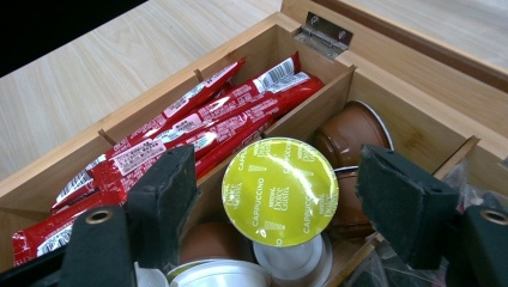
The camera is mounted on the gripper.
Q1. gripper aperture needed for the metal hinge at (321, 35)? Don't use digits.
A1. Two centimetres

Q2. Give me the width of the lid at (279, 182), please. Don't use digits.
A2. Five centimetres

Q3. Find the depth of the lid at (279, 182). Don't use digits.
A3. Twelve centimetres

Q4. How much distance separates the camera from the box at (440, 104)? Don't use digits.
A4. Thirteen centimetres

Q5. how far the lid at (279, 182) from the box at (440, 104)
Don't use digits.
A5. Nine centimetres

